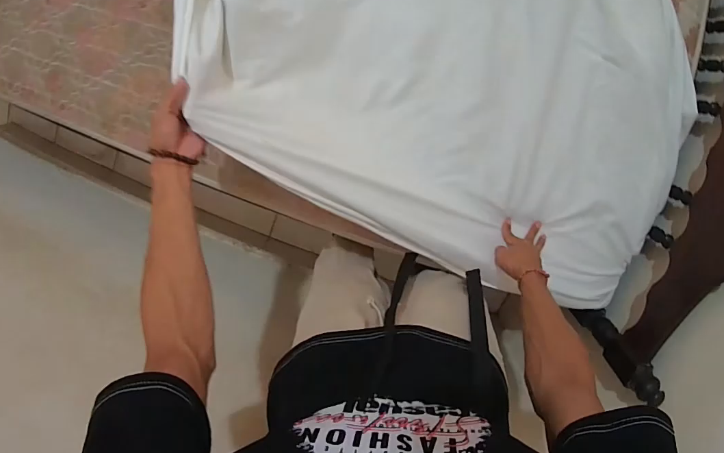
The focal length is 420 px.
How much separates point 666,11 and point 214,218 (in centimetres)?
132.5

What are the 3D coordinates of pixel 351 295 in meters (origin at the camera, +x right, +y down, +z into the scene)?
(-0.016, 0.107, 0.652)

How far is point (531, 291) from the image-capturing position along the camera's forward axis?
57.8 cm

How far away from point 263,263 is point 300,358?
404mm

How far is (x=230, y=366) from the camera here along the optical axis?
2.657ft

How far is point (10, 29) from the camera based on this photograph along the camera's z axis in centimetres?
62.1

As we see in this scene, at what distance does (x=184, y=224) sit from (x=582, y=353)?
1.605ft

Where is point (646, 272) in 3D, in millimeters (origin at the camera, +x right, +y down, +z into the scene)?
(636, 127, 787)

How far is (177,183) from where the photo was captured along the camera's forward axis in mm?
474

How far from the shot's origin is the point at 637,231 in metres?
0.738

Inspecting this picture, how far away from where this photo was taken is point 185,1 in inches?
19.00

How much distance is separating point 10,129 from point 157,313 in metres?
1.519

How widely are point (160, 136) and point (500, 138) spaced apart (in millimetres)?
552

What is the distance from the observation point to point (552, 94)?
67.4 centimetres

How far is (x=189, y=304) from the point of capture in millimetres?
414

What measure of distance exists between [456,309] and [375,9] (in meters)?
0.491

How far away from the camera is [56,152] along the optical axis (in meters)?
1.179

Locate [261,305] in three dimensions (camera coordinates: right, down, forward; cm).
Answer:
(-24.3, 19.9, 101.8)
